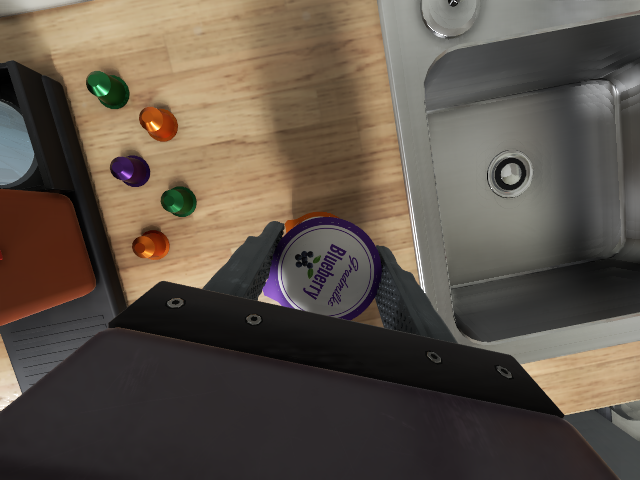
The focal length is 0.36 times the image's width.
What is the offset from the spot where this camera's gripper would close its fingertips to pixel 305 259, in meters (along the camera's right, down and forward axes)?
(-0.014, 0.005, -0.034)

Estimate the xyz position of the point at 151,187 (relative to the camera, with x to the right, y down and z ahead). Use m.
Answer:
(-0.202, -0.063, 0.299)

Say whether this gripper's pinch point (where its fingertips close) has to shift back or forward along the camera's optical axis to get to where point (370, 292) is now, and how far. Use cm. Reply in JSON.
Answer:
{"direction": "back", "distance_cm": 3.0}

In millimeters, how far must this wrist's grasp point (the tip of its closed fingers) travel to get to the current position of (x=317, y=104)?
199

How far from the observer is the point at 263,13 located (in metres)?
0.281

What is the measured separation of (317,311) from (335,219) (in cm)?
5.8

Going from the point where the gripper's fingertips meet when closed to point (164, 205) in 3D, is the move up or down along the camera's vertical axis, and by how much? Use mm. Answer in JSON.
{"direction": "up", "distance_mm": 45}

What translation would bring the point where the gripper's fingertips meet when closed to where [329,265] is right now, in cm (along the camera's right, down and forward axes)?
(0.1, 0.9, -3.3)

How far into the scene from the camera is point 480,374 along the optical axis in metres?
0.067

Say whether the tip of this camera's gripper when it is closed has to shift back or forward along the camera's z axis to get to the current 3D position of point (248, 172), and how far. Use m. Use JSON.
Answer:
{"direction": "forward", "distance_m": 0.115}

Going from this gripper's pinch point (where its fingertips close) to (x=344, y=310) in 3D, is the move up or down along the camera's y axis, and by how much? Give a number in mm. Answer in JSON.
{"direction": "down", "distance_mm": 38}

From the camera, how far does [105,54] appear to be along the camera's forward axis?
281mm

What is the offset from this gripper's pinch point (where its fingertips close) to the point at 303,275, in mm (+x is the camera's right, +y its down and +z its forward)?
(-15, 15, -33)

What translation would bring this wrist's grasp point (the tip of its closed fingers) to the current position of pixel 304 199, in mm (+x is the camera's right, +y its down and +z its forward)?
(-24, -56, 120)

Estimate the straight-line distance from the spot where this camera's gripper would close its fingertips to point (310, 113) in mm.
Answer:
191

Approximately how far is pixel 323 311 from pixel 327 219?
0.188ft

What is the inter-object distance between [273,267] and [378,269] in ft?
0.211

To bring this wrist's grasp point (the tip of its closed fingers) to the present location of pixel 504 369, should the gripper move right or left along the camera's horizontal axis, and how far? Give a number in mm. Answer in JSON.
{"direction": "right", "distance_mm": 47}

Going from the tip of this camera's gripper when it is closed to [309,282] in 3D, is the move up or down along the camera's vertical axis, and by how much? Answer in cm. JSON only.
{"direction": "down", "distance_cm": 2.0}

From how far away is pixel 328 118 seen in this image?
0.296 meters
